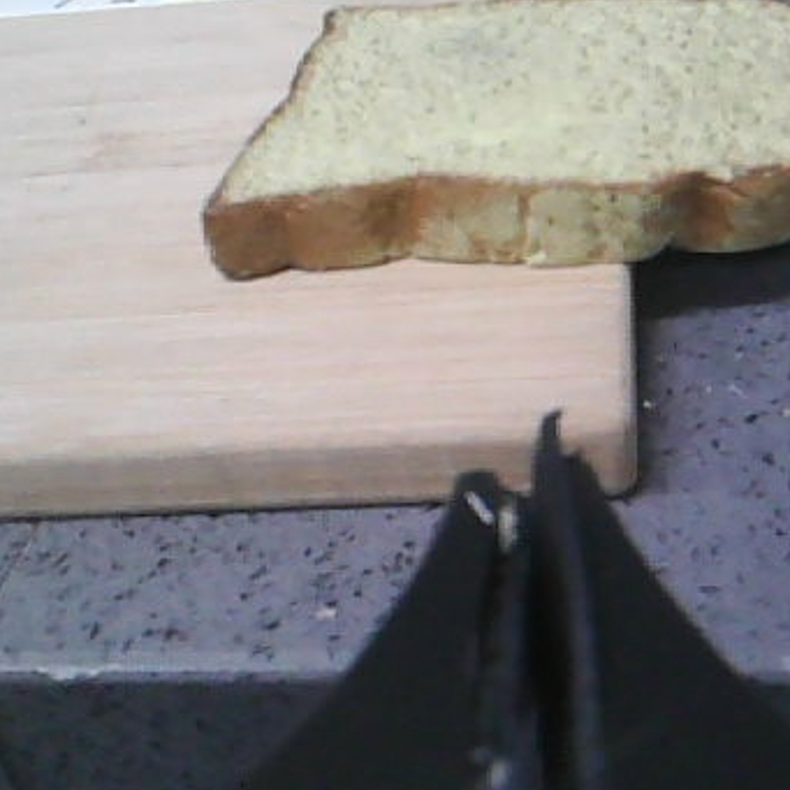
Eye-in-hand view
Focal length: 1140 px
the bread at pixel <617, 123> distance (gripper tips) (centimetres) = 15.8
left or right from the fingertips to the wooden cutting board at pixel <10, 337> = left
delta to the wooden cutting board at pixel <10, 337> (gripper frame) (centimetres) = left by 11.0, down by 3.4 and forward by 12.4
